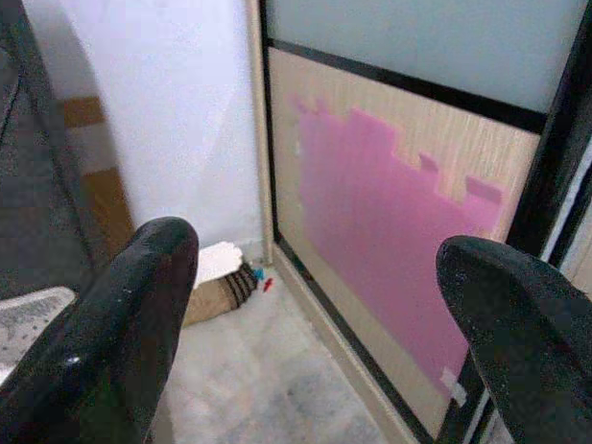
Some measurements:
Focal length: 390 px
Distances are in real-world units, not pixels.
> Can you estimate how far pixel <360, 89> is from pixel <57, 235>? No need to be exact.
56 cm
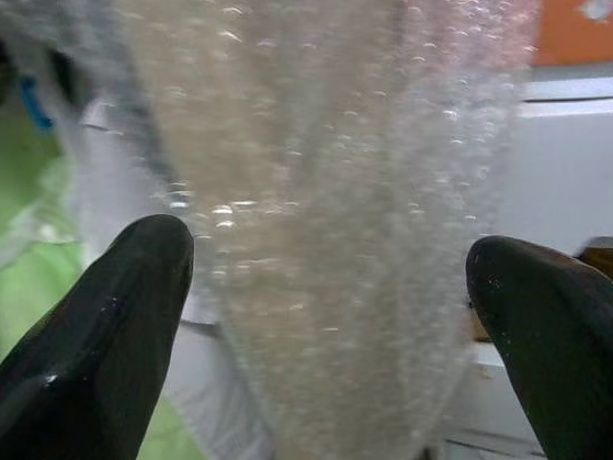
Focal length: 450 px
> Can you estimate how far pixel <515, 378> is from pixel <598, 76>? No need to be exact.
32 cm
